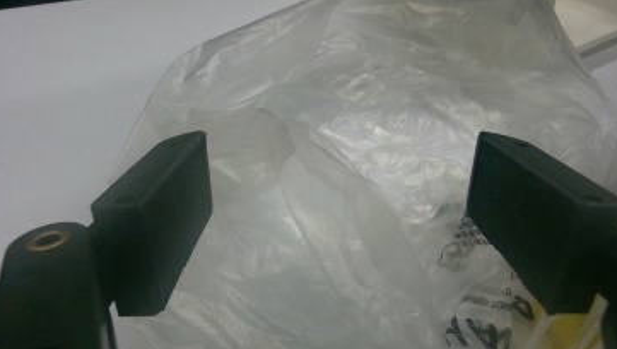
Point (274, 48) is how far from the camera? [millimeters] 241 millimeters
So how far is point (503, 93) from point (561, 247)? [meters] 0.224 meters
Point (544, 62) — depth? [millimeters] 257 millimeters
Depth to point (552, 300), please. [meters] 0.080 meters
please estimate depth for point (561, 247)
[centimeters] 7.6 centimeters
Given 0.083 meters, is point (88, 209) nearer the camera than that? no
